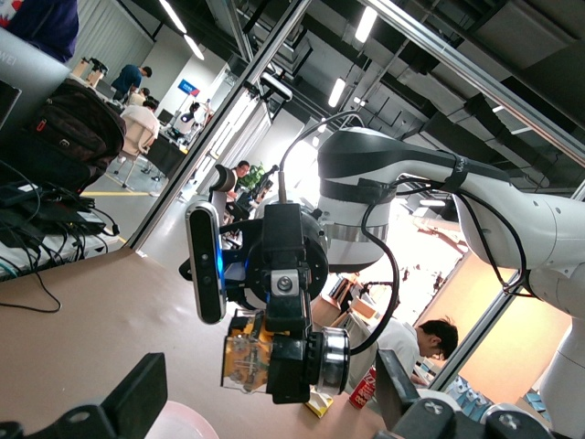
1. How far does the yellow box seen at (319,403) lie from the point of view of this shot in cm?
108.9 cm.
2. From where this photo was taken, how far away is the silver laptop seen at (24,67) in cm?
I'd estimate 86.7 cm.
